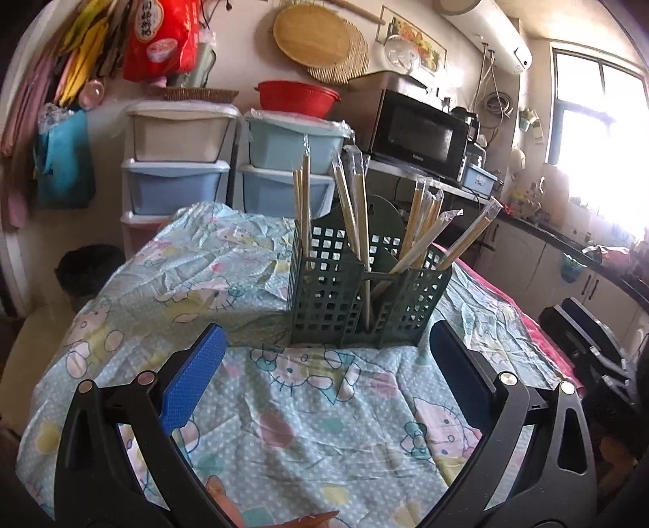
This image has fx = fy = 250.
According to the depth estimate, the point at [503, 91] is 1263 mm from the camera.
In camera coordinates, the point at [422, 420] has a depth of 189 mm.
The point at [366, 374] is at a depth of 240 mm.
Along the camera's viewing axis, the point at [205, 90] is 561 mm out.
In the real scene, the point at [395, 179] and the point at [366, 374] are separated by 1323 mm, point to point.
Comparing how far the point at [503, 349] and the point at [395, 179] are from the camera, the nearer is the point at [503, 349].
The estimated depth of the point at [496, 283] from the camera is 1415 mm.
